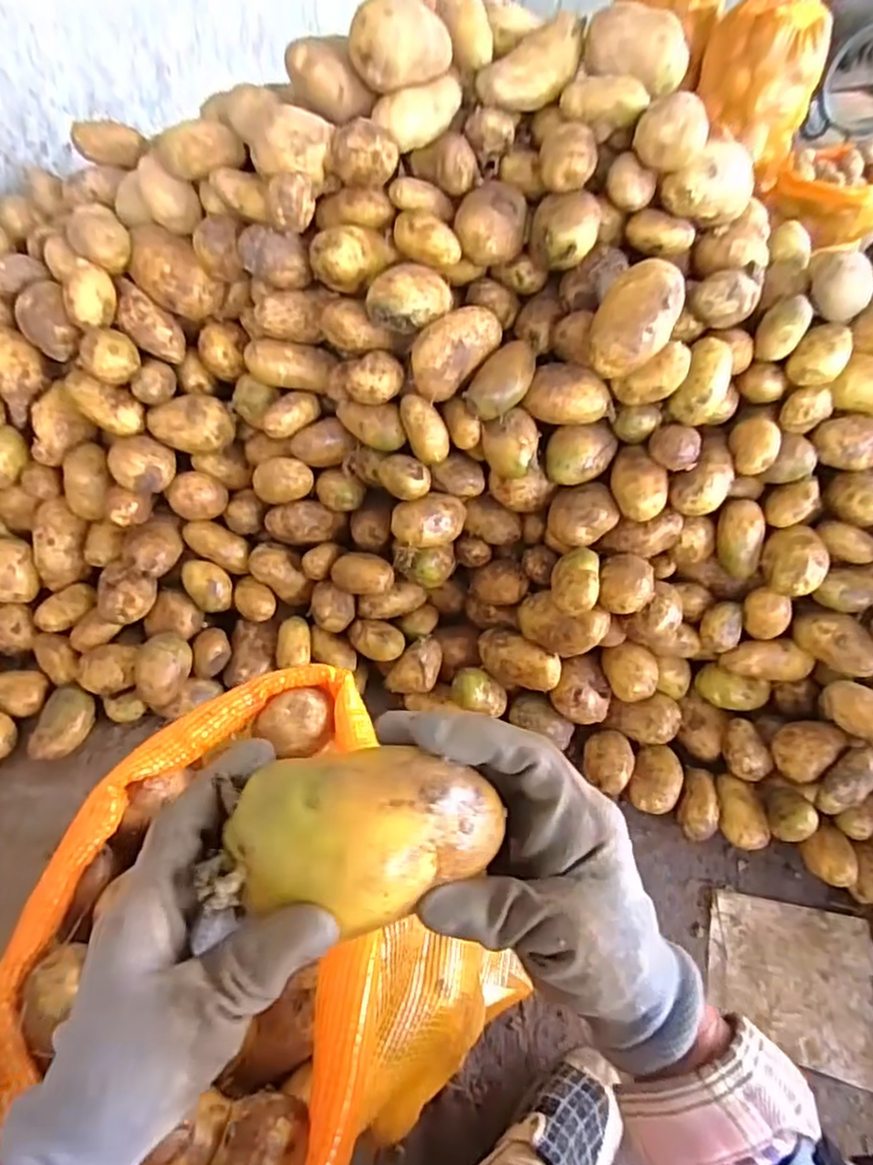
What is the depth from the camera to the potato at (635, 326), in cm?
72.0
